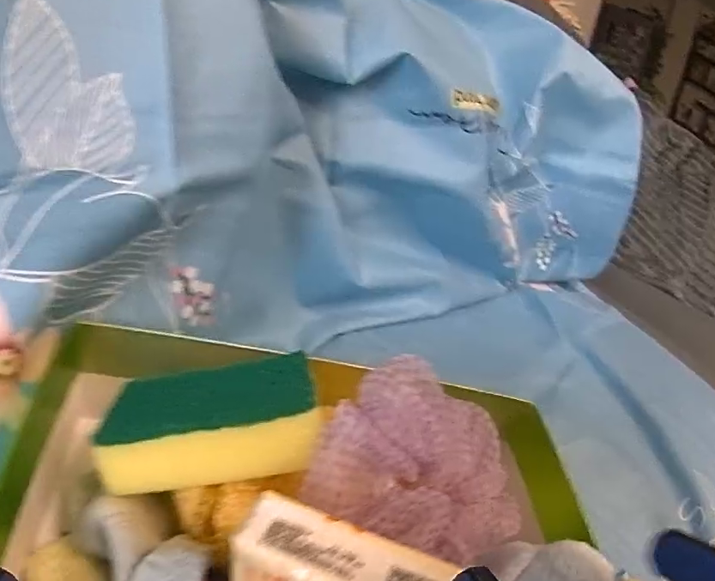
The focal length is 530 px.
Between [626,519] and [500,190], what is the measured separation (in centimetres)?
37.2

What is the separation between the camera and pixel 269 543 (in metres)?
0.130

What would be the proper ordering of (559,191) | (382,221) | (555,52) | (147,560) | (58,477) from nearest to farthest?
(147,560), (58,477), (382,221), (555,52), (559,191)

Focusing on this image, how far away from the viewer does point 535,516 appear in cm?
27.4

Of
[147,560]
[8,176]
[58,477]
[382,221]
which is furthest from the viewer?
[382,221]

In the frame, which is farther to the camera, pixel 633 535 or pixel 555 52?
pixel 555 52

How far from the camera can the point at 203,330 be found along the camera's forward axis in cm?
32.0

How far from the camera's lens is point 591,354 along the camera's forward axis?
0.561 metres

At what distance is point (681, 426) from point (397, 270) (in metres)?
0.363

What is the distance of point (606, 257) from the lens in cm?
69.4

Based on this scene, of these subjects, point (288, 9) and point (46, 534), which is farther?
point (288, 9)

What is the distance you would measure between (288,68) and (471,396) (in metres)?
0.255

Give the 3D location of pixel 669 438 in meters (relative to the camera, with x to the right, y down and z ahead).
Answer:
(0.325, 0.122, 0.456)

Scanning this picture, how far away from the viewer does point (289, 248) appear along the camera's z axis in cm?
39.7

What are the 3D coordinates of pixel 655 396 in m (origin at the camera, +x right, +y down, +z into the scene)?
(0.350, 0.096, 0.536)

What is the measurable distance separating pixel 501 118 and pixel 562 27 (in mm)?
879

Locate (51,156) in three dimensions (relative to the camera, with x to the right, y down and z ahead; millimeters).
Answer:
(-127, -66, 199)

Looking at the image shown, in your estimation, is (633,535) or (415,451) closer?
(415,451)

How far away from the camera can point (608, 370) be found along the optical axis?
0.539 meters

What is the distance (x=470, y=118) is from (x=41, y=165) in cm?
33.9

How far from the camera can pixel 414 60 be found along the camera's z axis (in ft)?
1.263

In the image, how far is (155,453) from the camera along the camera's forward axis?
0.184 meters

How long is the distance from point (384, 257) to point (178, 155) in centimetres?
25.4
